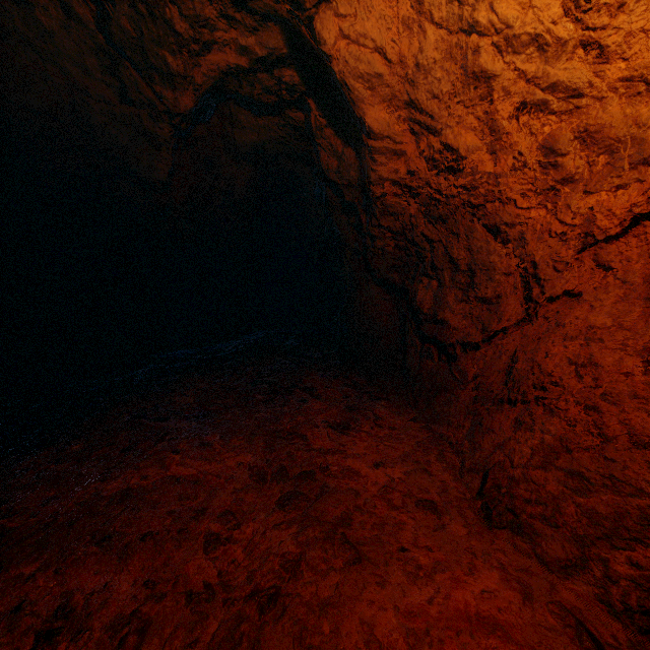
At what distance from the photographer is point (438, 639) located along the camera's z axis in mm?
1218

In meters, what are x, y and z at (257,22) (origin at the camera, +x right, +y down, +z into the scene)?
(-0.70, -3.11, 3.35)

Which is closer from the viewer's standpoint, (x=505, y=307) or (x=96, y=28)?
(x=505, y=307)

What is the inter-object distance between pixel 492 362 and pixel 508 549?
1.39 m

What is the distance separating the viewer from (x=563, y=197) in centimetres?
239

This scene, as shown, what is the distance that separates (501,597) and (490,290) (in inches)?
89.1

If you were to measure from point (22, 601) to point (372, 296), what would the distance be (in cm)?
400

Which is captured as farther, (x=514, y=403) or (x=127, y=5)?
(x=127, y=5)

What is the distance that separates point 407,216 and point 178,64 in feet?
9.96

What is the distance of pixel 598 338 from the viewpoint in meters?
1.89

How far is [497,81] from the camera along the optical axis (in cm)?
255

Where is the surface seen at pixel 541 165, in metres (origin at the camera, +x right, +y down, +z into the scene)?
(1.64, -1.21, 2.46)

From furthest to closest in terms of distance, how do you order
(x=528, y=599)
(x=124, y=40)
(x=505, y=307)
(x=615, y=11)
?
(x=124, y=40)
(x=505, y=307)
(x=615, y=11)
(x=528, y=599)

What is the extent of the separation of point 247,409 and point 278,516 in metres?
1.37

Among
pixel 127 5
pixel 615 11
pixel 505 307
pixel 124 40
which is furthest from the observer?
pixel 124 40

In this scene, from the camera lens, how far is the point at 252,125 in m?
4.45

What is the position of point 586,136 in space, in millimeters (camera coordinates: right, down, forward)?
(1771, -1276, 2201)

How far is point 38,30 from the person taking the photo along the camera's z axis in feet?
11.1

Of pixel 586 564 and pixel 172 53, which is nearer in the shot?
pixel 586 564

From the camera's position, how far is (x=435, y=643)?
1.21 metres

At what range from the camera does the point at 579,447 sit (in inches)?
65.2

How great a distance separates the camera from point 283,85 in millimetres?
3994

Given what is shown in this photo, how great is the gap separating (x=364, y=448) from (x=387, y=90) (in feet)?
11.2
